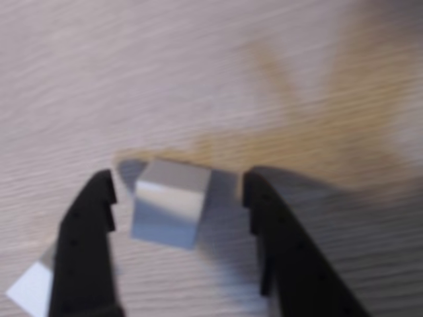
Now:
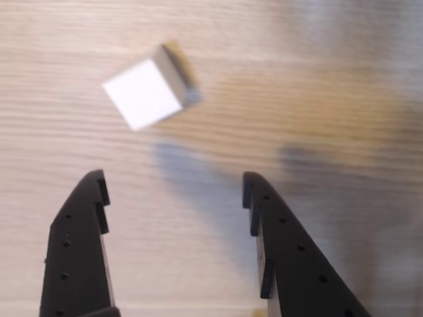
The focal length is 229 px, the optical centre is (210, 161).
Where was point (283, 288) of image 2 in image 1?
on the gripper
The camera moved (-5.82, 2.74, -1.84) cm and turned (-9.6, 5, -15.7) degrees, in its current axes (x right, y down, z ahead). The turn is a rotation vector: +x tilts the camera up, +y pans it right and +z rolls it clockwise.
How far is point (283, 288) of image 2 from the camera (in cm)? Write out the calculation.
Same point in image 1: it moves with the camera, so can't triangulate
Depth by eye ≈ 6.6 cm
